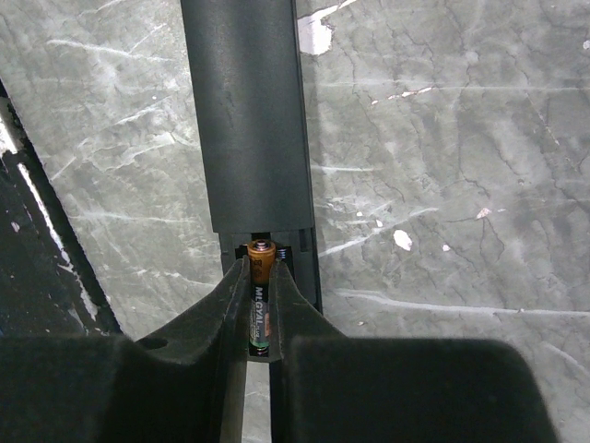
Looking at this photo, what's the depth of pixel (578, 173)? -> 13.4 centimeters.
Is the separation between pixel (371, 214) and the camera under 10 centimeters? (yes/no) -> No.
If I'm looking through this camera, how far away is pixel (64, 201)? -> 17.3 centimeters.
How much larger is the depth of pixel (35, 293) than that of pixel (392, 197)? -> 4.1 centimeters.
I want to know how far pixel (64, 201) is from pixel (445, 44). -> 16.5 centimeters.
